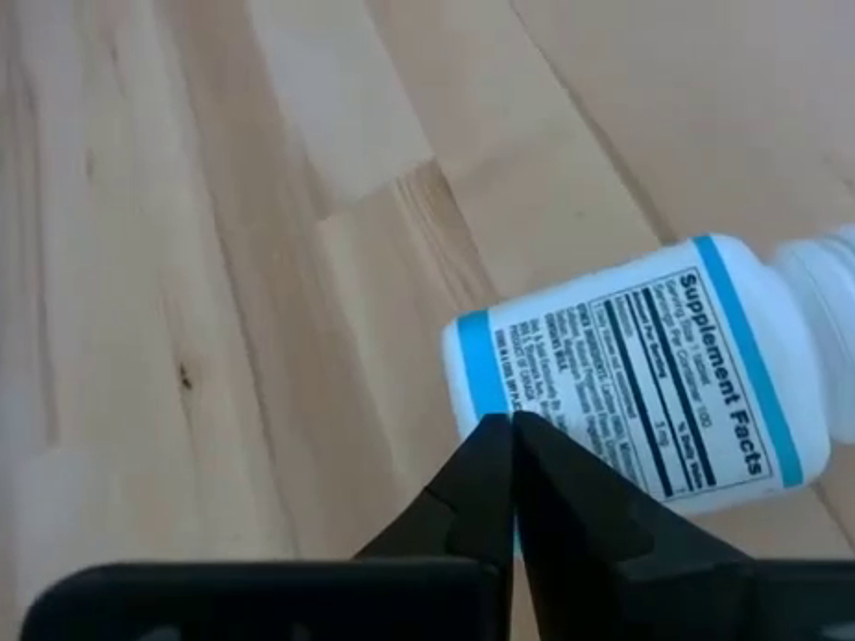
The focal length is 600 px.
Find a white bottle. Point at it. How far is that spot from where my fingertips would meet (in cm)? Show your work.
Where the fingertips would meet: at (511, 443), depth ≈ 11.0 cm
White bottle: at (706, 359), depth ≈ 9.9 cm
Forward = object depth - fingertip depth = 9.9 - 11.0 = -1.1 cm
Right of the fingertips ≈ 3.1 cm
Down from the fingertips ≈ -1.6 cm
Distance = √(forward² + right² + down²) = √((-1.1)² + 3.1² + (-1.6)²) = 3.7 cm
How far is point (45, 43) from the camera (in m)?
0.27
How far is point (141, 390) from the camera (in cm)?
18.7
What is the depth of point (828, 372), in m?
0.09
